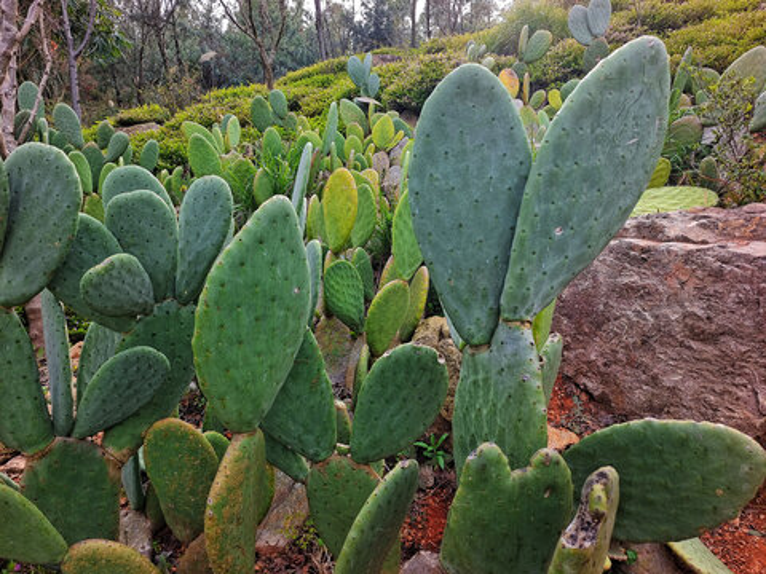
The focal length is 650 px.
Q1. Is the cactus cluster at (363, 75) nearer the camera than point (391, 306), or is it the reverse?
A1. Point (391, 306).

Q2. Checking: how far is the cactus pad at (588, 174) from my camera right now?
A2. Roughly 30.1 inches.

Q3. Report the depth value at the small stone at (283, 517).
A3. Roughly 43.7 inches.

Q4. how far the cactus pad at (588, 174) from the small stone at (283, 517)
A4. Roughly 29.7 inches.

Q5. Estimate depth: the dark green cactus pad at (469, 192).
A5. Roughly 31.4 inches.

